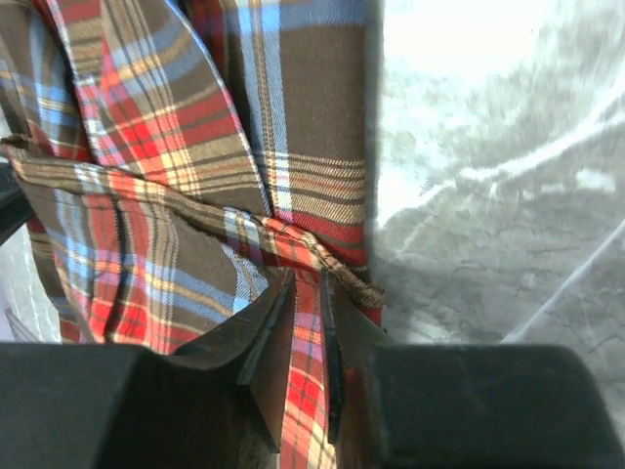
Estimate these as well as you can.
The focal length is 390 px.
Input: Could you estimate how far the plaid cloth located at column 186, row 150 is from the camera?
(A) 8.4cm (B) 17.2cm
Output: B
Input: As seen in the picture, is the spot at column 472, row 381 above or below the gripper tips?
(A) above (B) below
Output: B
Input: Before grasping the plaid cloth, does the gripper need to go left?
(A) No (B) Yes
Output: B
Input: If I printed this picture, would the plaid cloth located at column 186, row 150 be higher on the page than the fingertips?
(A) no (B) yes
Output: B
